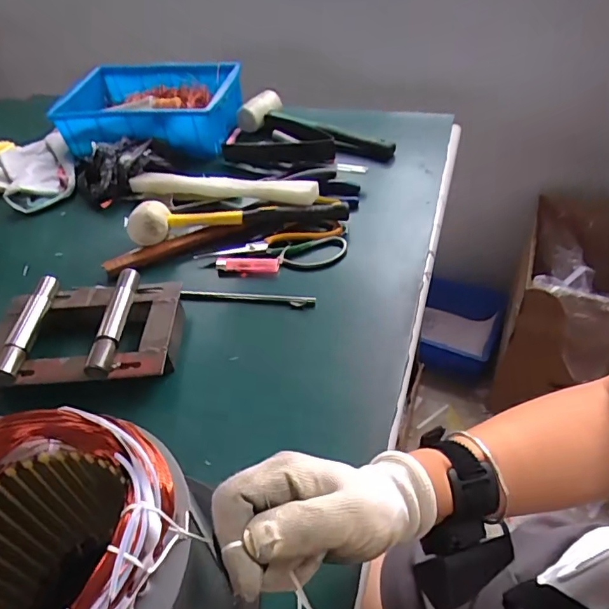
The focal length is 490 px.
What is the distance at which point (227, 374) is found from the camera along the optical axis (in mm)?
516

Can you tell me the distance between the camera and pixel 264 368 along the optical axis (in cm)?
52.2

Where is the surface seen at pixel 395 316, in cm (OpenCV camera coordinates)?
(10.2, 1.3, 55.2)

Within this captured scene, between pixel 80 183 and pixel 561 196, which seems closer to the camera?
pixel 80 183

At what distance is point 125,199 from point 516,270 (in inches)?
47.12

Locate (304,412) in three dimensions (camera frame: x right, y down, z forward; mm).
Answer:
(0, 110, 499)

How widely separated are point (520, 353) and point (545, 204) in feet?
1.32

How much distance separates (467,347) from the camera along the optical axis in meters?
1.56

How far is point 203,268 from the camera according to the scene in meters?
0.62

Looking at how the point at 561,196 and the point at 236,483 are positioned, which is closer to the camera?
the point at 236,483

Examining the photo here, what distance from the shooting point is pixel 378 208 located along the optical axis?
2.263 ft

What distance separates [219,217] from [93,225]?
0.712 feet

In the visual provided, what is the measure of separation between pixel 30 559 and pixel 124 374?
183 mm

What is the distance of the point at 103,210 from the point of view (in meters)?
0.74

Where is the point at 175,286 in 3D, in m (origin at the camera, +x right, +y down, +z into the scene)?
(-0.148, -0.021, 0.564)

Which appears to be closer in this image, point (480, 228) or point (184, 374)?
point (184, 374)

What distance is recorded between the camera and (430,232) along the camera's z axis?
2.127 ft

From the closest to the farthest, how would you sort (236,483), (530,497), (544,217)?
(236,483) < (530,497) < (544,217)

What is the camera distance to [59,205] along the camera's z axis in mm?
768

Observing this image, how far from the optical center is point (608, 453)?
35.6cm

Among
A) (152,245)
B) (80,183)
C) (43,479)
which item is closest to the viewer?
(43,479)

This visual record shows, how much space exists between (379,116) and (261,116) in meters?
0.22
